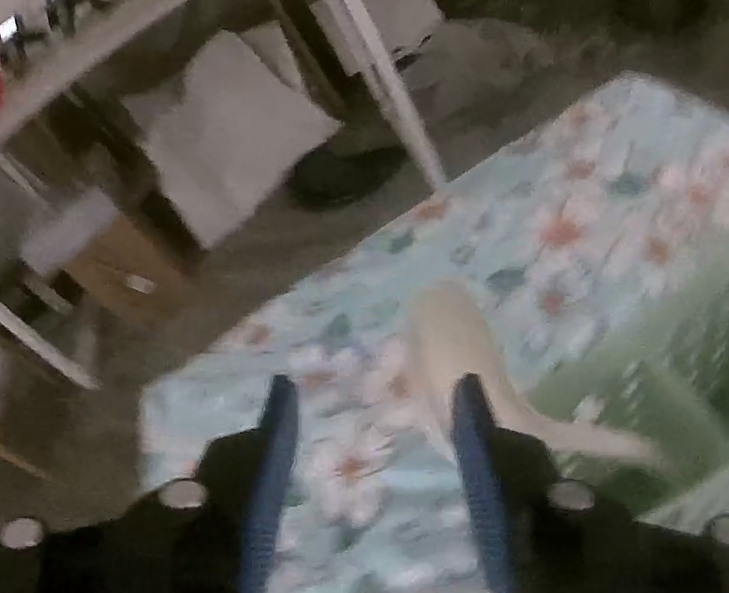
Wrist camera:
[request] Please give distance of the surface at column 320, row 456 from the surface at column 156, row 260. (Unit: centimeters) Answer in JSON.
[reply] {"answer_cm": 112.7}
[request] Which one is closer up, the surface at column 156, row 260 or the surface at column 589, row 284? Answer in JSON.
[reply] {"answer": "surface at column 589, row 284"}
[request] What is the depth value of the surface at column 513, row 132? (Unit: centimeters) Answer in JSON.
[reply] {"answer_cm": 125.6}
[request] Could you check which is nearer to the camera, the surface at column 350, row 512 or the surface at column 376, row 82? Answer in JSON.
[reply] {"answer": "surface at column 350, row 512"}
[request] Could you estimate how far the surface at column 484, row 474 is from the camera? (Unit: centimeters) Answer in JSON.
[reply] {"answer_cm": 9.0}
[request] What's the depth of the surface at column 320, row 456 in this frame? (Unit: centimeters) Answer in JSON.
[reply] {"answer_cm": 34.3}
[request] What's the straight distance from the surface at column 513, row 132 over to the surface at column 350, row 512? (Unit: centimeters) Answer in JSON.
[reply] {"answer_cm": 114.5}
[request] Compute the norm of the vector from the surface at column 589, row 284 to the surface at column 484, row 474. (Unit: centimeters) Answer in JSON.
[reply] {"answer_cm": 26.9}
